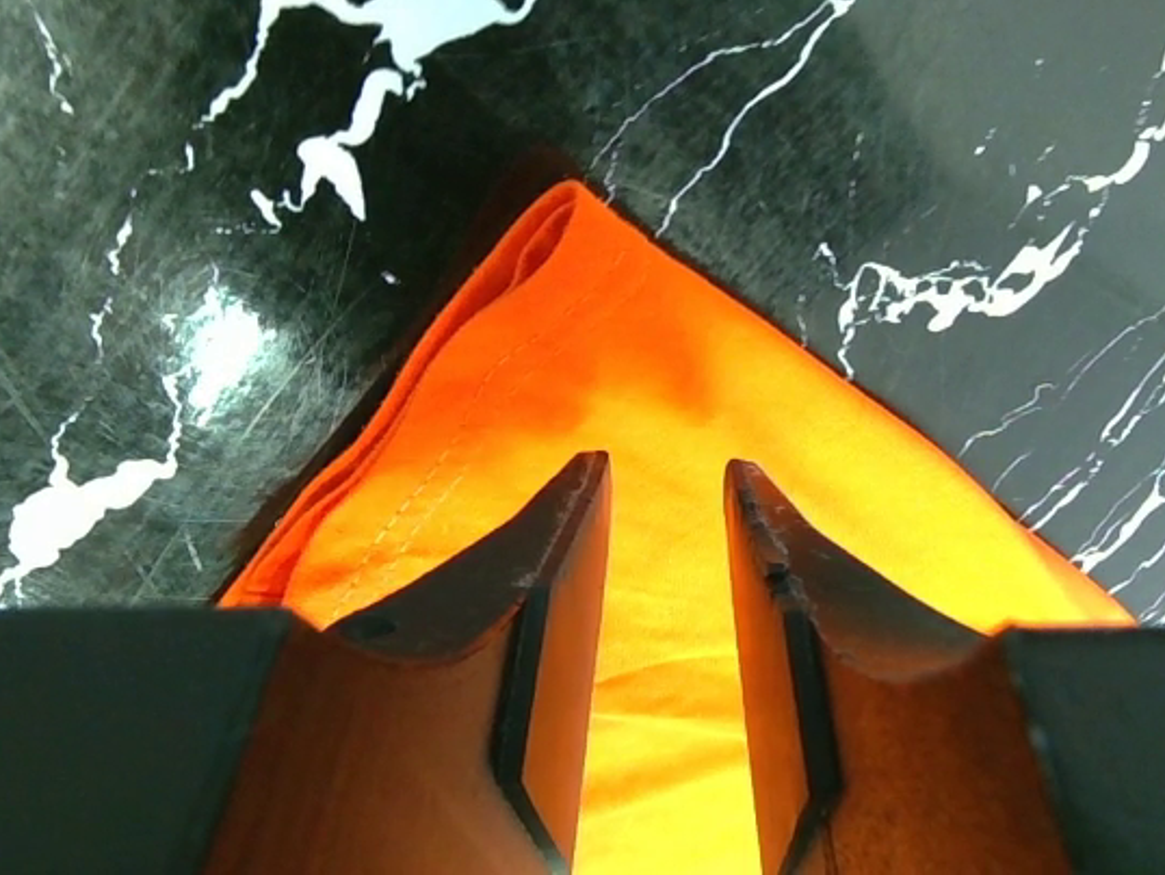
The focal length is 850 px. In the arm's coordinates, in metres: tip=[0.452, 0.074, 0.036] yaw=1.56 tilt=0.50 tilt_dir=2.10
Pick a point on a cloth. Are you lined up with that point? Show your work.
Cloth: pixel (583, 338)
Spot straight below the gripper: (624, 409)
Offset right in the picture: about -0.007 m
Offset up in the picture: about 0.018 m
Picture right, in the arm's axes = (cos(yaw), sin(yaw)) = (cos(1.56), sin(1.56)) = (0.011, 1.000)
Picture up, in the arm's axes = (-sin(yaw), cos(yaw)) = (-1.000, 0.011)
Move = offset right * picture right + offset up * picture up = -0.007 * (0.011, 1.000) + 0.018 * (-1.000, 0.011) = (-0.018, -0.007) m
Goal = tip + move = (0.452, 0.074) + (-0.018, -0.007) = (0.434, 0.067) m
Length of the move = sqrt((-0.018)^2 + (-0.007)^2) = 0.019 m
Lined up (within 0.02 m)? 0.019 < 0.02, so yes
